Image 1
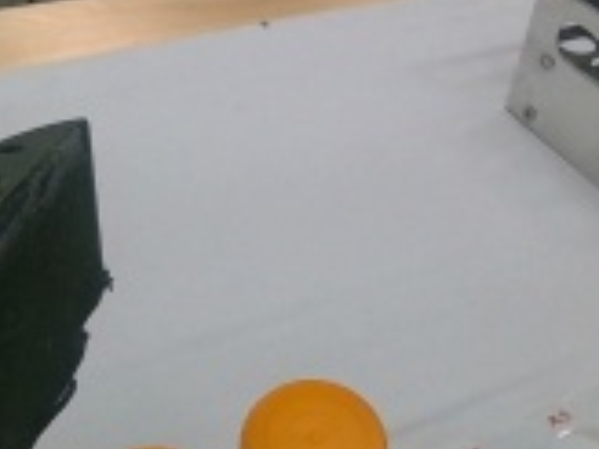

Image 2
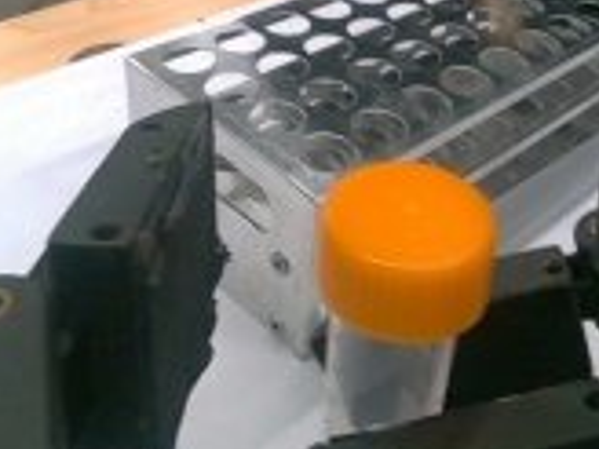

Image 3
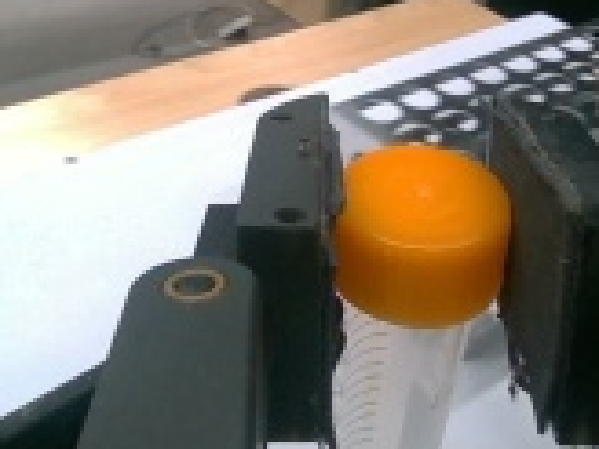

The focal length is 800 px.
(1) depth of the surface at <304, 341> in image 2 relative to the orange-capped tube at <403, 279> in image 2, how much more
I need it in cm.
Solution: 18.6
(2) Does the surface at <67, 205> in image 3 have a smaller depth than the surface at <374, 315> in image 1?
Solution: No
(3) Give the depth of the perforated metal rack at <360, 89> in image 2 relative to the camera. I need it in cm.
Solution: 27.3
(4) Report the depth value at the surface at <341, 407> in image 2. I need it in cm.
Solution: 11.0
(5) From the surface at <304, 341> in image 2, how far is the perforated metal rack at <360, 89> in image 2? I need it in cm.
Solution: 8.8
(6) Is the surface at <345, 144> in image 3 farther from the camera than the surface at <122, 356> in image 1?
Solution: Yes
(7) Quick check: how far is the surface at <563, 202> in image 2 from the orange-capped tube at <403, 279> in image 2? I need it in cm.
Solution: 28.4
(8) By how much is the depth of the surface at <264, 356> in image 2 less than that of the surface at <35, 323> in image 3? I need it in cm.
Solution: 6.3
